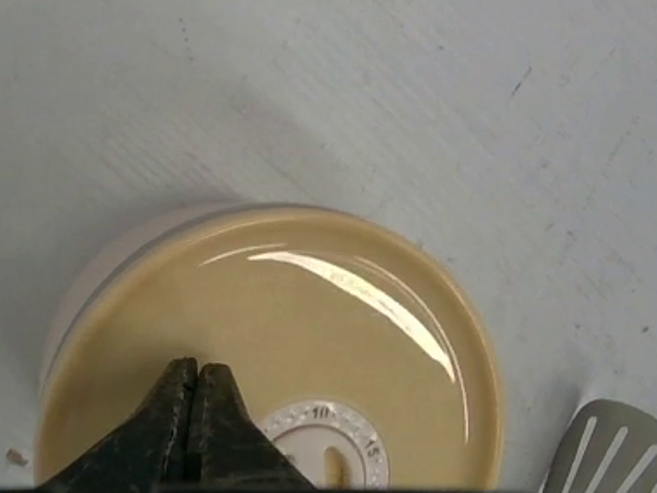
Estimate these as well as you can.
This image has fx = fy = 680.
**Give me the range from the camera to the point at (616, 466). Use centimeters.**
Roughly 26.1 cm.

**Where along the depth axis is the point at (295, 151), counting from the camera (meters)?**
Roughly 0.229 m.

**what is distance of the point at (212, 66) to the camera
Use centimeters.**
Roughly 21.6 cm.

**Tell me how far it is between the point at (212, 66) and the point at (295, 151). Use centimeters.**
Roughly 3.8 cm.

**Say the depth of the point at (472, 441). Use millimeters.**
Roughly 178 mm.

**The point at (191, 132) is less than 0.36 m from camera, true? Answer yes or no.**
Yes.

